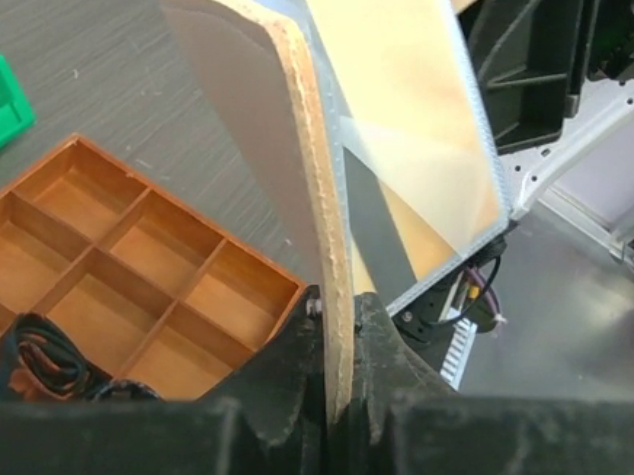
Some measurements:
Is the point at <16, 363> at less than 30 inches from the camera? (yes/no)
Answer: Yes.
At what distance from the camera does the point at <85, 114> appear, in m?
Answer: 0.666 metres.
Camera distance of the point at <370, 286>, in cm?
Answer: 15.6 centimetres.
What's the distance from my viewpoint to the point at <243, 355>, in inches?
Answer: 21.4 inches.
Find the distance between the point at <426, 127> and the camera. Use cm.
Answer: 15.8 centimetres.
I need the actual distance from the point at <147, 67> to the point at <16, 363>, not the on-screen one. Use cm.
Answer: 42.8 centimetres.
